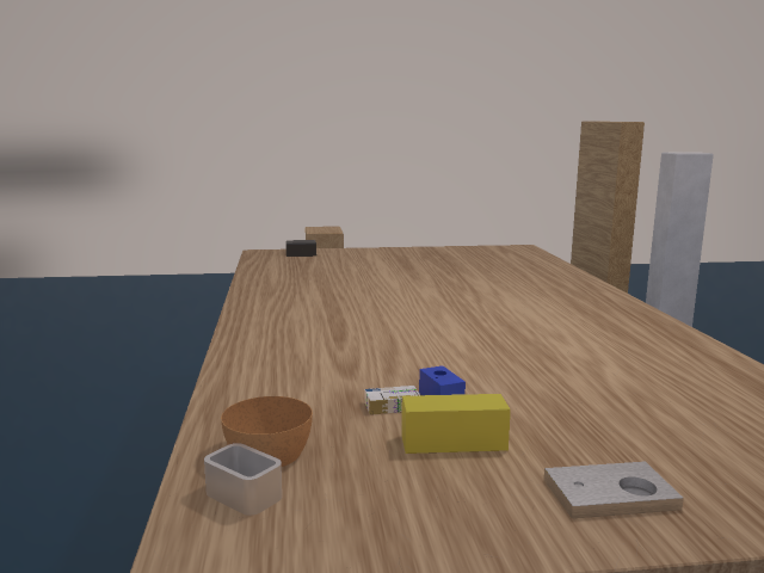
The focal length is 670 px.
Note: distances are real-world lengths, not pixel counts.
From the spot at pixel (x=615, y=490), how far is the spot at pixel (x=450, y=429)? 22.2 centimetres
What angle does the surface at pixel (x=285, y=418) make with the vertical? 17 deg
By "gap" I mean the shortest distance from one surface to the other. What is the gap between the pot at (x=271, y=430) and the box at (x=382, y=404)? 12.7 centimetres
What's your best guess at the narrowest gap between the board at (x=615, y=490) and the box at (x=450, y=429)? 8.2 centimetres
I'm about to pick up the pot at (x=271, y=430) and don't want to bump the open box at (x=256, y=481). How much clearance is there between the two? 0.5 centimetres
